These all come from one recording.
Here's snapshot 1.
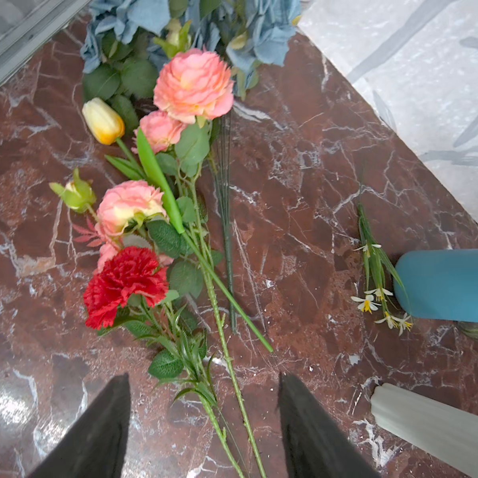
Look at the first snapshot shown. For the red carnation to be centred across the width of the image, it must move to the right.
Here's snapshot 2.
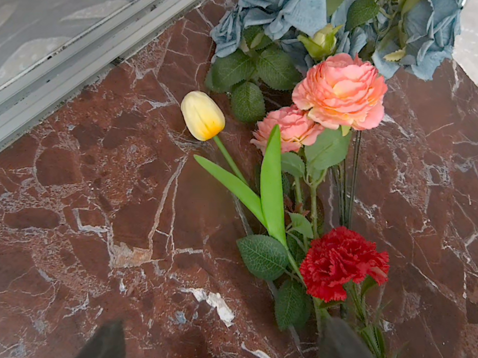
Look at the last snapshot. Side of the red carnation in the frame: right.
